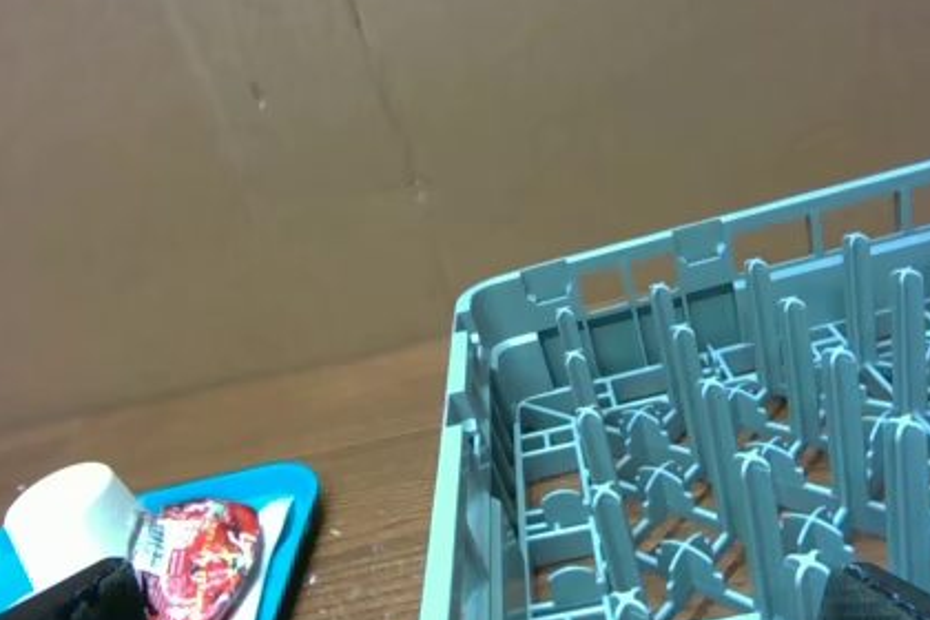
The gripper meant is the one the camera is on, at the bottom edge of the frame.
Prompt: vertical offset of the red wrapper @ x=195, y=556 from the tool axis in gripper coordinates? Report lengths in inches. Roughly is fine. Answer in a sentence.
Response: Go 8in down.

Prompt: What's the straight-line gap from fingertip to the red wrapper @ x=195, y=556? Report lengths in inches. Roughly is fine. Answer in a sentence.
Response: I'd put it at 13in.

